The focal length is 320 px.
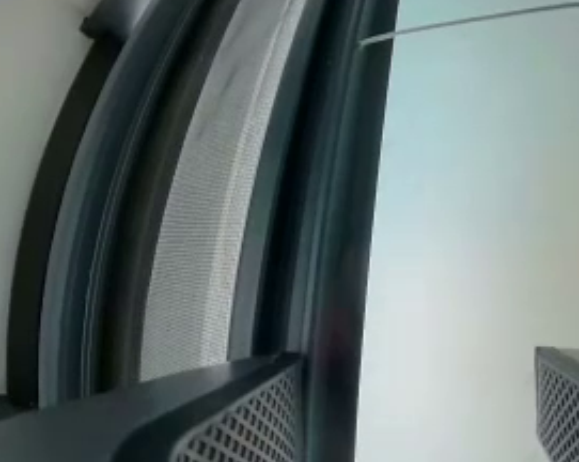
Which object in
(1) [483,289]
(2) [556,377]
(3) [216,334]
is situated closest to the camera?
(2) [556,377]

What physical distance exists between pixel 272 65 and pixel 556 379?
1.006 ft

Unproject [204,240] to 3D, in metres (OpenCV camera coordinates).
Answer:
(-0.062, 0.007, 0.249)

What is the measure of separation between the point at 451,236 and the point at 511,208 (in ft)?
0.098

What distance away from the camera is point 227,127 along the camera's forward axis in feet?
0.862

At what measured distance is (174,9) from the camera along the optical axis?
0.694 ft

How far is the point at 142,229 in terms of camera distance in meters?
0.201

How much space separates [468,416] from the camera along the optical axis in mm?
128

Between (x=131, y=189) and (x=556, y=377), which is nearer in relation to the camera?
(x=556, y=377)

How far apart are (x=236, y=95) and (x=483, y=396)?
0.274 metres

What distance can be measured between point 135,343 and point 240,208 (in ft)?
0.383

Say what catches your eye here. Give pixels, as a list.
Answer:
- screen mesh (223,155)

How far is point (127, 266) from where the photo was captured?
19.3 cm

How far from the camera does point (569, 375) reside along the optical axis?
0.054 meters

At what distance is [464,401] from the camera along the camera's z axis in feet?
0.428

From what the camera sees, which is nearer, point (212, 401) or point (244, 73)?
point (212, 401)

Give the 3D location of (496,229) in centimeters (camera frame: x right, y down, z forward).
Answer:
(8.6, 0.1, 11.8)

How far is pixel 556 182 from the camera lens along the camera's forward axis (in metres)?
0.105
